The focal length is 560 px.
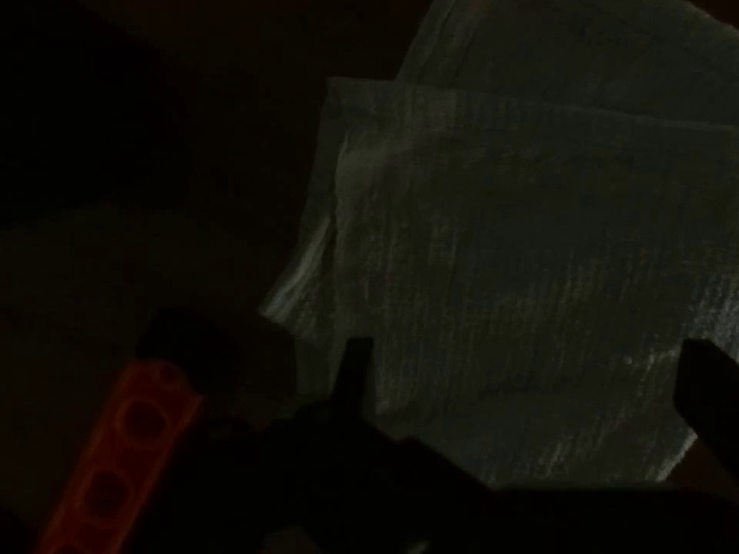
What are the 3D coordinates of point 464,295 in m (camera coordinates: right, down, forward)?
(0.042, 0.008, 0.245)

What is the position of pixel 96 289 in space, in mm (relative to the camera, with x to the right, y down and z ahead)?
(-136, 6, 297)

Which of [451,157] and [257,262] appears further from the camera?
[257,262]

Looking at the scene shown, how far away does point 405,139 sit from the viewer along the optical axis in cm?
23.1

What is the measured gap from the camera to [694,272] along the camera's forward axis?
0.219 metres

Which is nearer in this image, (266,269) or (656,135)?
(656,135)

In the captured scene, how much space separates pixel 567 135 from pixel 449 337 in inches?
3.89

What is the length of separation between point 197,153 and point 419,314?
0.123 m

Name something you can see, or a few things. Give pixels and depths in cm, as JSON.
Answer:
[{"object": "cloth", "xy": [565, 231], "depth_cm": 23.1}]

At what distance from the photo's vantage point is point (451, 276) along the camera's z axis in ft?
0.802

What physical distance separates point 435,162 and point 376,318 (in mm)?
75

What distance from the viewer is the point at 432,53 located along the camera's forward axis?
9.00 inches

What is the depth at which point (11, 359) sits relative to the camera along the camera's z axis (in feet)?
1.056

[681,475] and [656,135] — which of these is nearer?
[656,135]

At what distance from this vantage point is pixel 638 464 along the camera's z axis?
0.785 feet

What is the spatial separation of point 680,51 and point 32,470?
1.293 ft

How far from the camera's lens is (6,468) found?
34.8 centimetres

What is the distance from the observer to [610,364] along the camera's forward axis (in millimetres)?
237
